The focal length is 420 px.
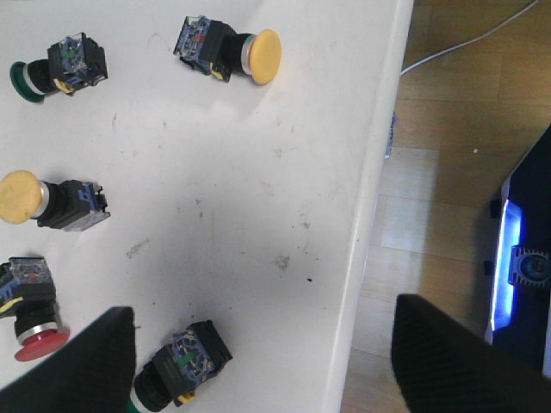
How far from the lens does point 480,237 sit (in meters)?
1.049

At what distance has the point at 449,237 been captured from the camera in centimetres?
106.9

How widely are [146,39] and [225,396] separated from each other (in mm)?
301

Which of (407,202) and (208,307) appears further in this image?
(407,202)

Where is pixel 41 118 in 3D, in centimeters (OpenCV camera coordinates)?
(-22.1, -6.6, 40.2)

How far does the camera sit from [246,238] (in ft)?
1.055

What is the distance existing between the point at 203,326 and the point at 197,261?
52mm

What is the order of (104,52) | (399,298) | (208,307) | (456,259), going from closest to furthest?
(399,298) < (208,307) < (104,52) < (456,259)

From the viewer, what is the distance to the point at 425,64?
3.845 feet

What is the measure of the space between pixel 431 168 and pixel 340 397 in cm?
92.7

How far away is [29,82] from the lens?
1.229ft

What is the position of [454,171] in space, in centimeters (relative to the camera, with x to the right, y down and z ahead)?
(46.4, -4.2, 110.4)

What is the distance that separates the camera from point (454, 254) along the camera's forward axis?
1058 mm

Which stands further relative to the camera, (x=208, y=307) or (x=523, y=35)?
(x=523, y=35)

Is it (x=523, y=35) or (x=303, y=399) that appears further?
(x=523, y=35)

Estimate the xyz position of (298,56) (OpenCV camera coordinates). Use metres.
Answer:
(0.017, -0.101, 0.326)

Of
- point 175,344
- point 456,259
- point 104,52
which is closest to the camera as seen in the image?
point 175,344

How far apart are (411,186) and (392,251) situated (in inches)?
7.13

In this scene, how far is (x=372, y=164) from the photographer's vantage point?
29.9cm

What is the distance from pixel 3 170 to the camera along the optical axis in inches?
16.09

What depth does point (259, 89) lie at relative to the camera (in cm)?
33.3

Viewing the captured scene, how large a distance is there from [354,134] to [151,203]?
175 millimetres

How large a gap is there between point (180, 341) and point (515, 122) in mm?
1077
